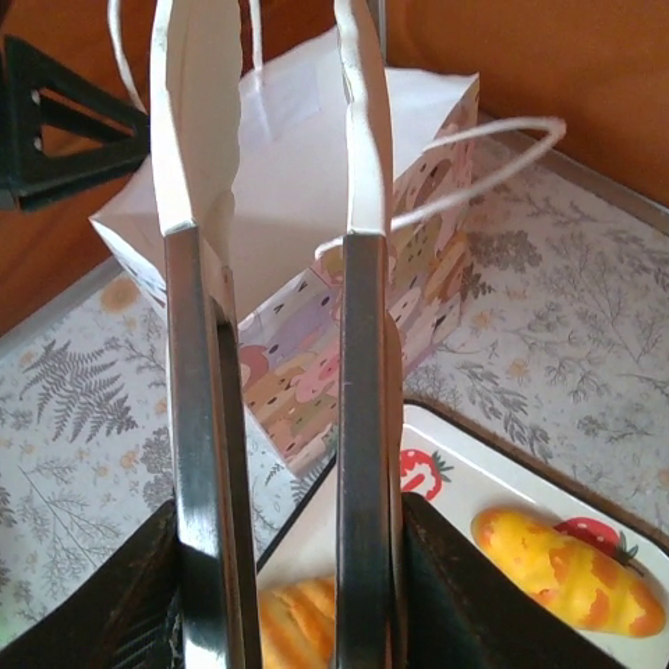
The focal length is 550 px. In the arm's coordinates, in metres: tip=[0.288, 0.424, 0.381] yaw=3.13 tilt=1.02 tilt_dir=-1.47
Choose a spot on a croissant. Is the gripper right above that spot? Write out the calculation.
Croissant: pixel (296, 612)
Going straight down, the gripper lands at: (379, 631)
Offset right in the image ≈ -0.055 m
Offset up in the image ≈ 0.011 m
Image right, in the arm's axes = (cos(yaw), sin(yaw)) = (cos(3.13), sin(3.13)) = (-1.000, 0.012)
Image up, in the arm's axes = (-sin(yaw), cos(yaw)) = (-0.012, -1.000)
Move = offset right · image right + offset up · image up = -0.055 · (-1.000, 0.012) + 0.011 · (-0.012, -1.000) = (0.055, -0.012) m
New position = tip + move = (0.288, 0.424) + (0.055, -0.012) = (0.343, 0.412) m
Length of the move = √(0.055² + (-0.012)²) = 0.056 m
Lined up (within 0.02 m)? 0.056 ≥ 0.02, so no
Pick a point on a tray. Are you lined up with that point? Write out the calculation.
Tray: pixel (466, 477)
Going straight down, the gripper lands at: (379, 631)
Offset right in the image ≈ 0.081 m
Offset up in the image ≈ 0.110 m
Image right, in the arm's axes = (cos(yaw), sin(yaw)) = (cos(3.13), sin(3.13)) = (-1.000, 0.012)
Image up, in the arm's axes = (-sin(yaw), cos(yaw)) = (-0.012, -1.000)
Move = offset right · image right + offset up · image up = 0.081 · (-1.000, 0.012) + 0.110 · (-0.012, -1.000) = (-0.082, -0.109) m
New position = tip + move = (0.288, 0.424) + (-0.082, -0.109) = (0.206, 0.315) m
Length of the move = √((-0.082)² + (-0.109)²) = 0.136 m
Lined up (within 0.02 m)? 0.136 ≥ 0.02, so no
